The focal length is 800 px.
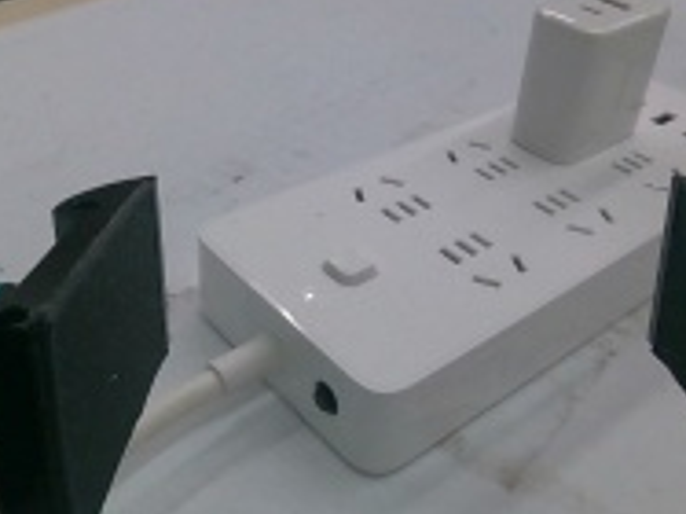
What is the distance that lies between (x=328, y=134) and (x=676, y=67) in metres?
0.209

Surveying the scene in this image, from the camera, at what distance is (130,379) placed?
9.5 cm

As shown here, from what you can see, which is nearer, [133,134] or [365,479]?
[365,479]

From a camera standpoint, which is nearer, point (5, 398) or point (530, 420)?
point (5, 398)

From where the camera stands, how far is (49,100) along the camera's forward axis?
14.25 inches

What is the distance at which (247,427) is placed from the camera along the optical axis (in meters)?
0.214

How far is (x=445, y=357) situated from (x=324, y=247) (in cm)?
5.2

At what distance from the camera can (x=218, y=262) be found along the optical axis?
0.225 metres

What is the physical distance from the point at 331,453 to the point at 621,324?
0.106 meters

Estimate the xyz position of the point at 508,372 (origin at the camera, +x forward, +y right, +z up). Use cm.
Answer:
(21.9, 4.5, -3.1)

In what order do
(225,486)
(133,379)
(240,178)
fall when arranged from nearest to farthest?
1. (133,379)
2. (225,486)
3. (240,178)

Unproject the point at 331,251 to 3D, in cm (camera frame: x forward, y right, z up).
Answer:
(22.8, -0.3, 0.2)

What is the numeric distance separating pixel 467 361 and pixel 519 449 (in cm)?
3.1

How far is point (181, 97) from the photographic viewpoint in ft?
1.213

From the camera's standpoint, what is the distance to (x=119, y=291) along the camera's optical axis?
92 millimetres

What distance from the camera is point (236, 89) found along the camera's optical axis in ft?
1.246

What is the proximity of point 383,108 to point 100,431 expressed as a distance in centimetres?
30.1

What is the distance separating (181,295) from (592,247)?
128mm

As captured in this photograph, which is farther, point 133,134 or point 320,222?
point 133,134

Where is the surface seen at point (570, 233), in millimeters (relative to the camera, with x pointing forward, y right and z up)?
(241, 69, 7)

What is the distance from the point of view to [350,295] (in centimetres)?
21.3

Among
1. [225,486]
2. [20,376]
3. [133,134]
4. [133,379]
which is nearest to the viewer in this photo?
[20,376]

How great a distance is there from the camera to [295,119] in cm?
35.7
